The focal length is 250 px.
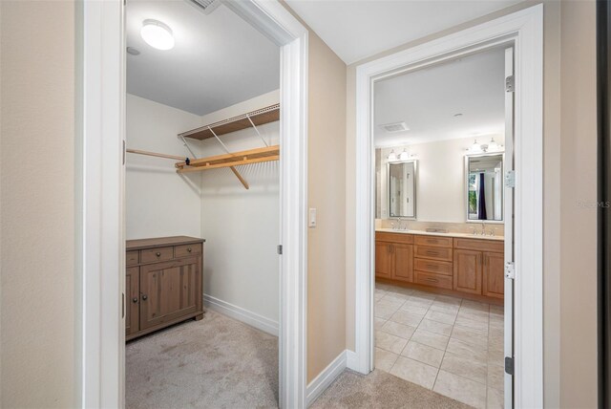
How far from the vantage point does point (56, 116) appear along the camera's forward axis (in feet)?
2.03

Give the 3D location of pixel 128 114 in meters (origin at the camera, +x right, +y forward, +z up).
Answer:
(-1.85, 2.61, 0.94)

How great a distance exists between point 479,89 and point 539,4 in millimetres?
1161

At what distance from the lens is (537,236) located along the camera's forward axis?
1292mm

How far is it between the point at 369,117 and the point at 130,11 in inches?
65.4

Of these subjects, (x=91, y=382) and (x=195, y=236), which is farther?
(x=195, y=236)

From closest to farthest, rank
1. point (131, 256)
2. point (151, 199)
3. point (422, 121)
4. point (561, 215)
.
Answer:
point (561, 215), point (131, 256), point (151, 199), point (422, 121)

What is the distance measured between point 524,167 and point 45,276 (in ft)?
6.44

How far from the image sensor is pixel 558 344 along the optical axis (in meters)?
1.23

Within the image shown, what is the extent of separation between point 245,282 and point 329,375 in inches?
52.9

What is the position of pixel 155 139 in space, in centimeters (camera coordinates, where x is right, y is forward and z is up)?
(-168, 281, 73)

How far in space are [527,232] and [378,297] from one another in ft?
8.32

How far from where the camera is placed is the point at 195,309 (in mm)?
2703

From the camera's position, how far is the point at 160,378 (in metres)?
1.81

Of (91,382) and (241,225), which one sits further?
(241,225)

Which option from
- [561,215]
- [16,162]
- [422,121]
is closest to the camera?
[16,162]

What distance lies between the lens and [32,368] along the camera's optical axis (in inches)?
22.8

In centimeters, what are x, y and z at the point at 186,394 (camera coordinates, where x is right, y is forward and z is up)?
(-79, 167, -126)

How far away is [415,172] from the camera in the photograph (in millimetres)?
4336

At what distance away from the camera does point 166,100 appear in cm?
277

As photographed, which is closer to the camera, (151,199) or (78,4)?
(78,4)

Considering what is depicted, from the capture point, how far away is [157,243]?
2.46 metres

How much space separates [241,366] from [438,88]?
299 cm
